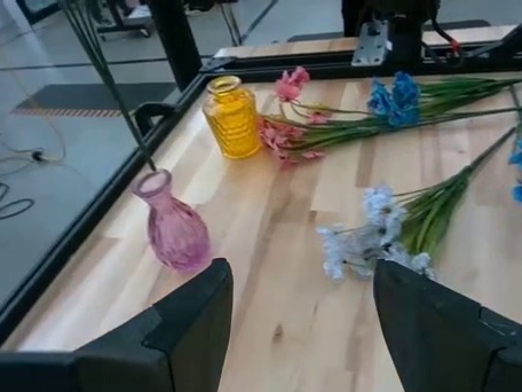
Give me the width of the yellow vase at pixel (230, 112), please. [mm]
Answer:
Around 68 mm.
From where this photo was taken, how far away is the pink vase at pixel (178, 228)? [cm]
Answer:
Around 36.3 cm.
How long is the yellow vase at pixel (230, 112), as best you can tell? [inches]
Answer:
Around 4.4 in.
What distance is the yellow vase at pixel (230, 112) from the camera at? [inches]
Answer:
Around 19.1 in.
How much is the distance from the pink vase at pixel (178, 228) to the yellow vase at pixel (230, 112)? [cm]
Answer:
Around 19.4 cm.
